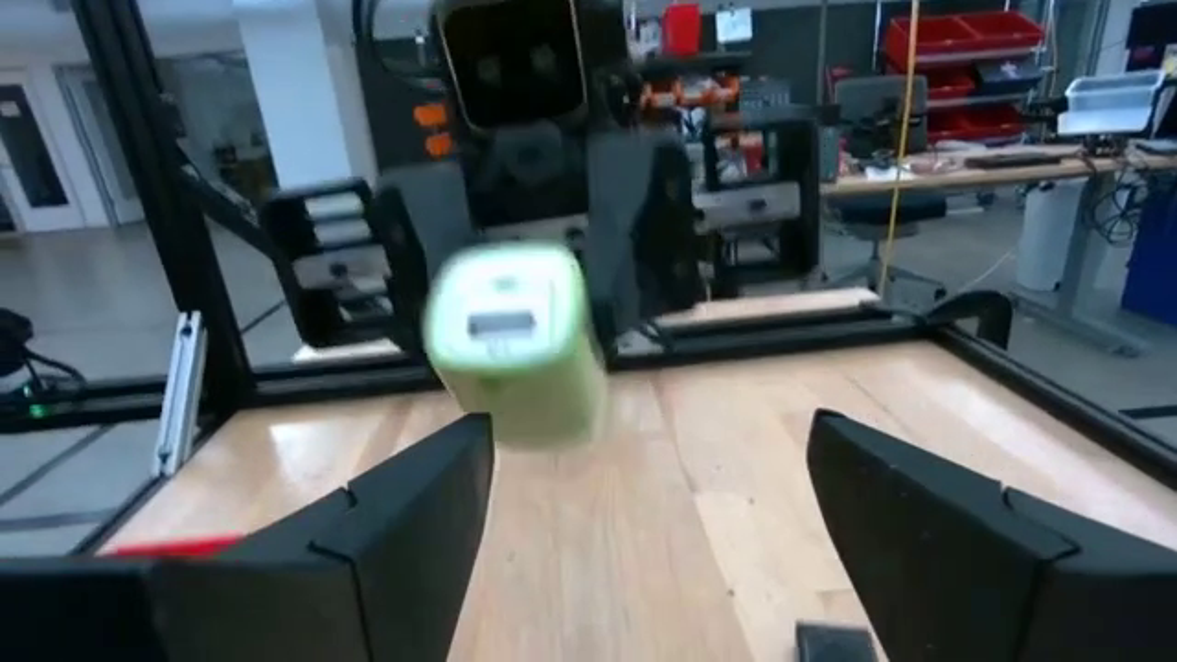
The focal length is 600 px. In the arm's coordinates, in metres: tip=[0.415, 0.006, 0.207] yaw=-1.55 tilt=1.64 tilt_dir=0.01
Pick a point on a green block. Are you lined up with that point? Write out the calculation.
Green block: pixel (515, 348)
Where the gripper would land, going straight down: below the picture
Gap right in the picture ~ -0.021 m
Gap up in the picture ~ -0.003 m
Picture right, in the arm's axes = (cos(yaw), sin(yaw)) = (cos(-1.55), sin(-1.55)) = (0.021, -1.000)
Picture up, in the arm's axes = (-sin(yaw), cos(yaw)) = (1.000, 0.021)
Move = gap right * picture right + gap up * picture up = -0.021 * (0.021, -1.000) + (-0.003) * (1.000, 0.021) = (-0.003, 0.021) m
Target = tip + move = (0.415, 0.006) + (-0.003, 0.021) = (0.412, 0.027) m
Length of the move = sqrt((-0.003)**2 + 0.021**2) = 0.021 m
Lined up (within 0.02 m)? 0.021 >= 0.02, so no
